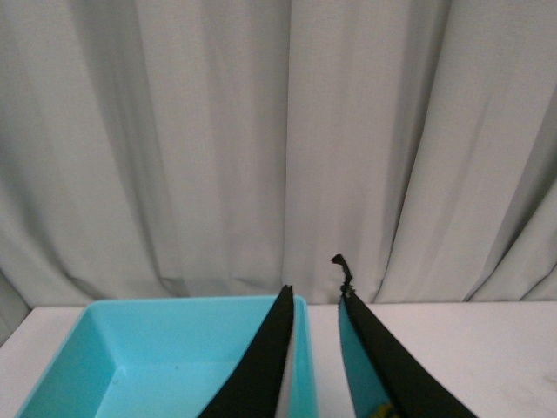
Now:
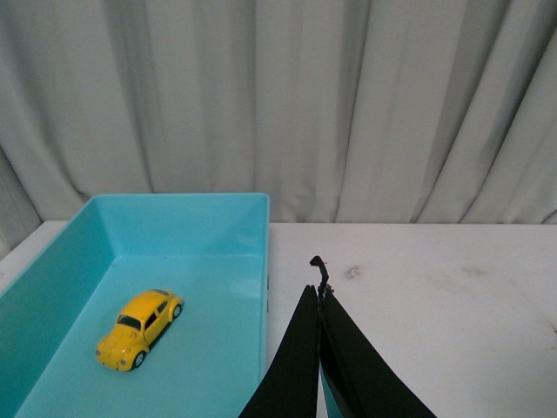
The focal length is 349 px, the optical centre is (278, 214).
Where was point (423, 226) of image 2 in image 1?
[481, 307]
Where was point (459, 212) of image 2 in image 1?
[523, 290]
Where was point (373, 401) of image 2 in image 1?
on the gripper
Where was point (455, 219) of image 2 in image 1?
[518, 295]
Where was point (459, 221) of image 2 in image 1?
[522, 298]
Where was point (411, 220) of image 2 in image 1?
[464, 298]
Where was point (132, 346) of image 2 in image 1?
out of view
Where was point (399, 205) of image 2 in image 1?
[454, 286]
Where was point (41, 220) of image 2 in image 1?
[28, 308]
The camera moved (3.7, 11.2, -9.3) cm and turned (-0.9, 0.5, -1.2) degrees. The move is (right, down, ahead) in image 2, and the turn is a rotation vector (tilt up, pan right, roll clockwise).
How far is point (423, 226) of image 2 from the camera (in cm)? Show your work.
In image 1: (481, 307)
Lens distortion: small
Without the rotation = (481, 307) rotated by (0.9, -0.5, 1.2) degrees = (474, 305)
Parallax in y = 305 − 226 = 79 px
Pixels from centre = 305 − 214 = 91 px
Depth = (focal length × move down − pixels from centre × move ahead) ÷ parallax = (349 × 11.2 − 91 × (-9.3)) ÷ 79 = (3908.8 − (-846.3)) ÷ 79 = 4755.1 ÷ 79 = 60.2 cm
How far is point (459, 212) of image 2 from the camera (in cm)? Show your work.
In image 1: (523, 290)
Lens distortion: small
Without the rotation = (523, 290) rotated by (0.9, -0.5, 1.2) degrees = (516, 289)
Parallax in y = 289 − 212 = 77 px
Pixels from centre = 289 − 214 = 75 px
Depth = (focal length × move down − pixels from centre × move ahead) ÷ parallax = (349 × 11.2 − 75 × (-9.3)) ÷ 77 = (3908.8 − (-697.5)) ÷ 77 = 4606.3 ÷ 77 = 59.8 cm
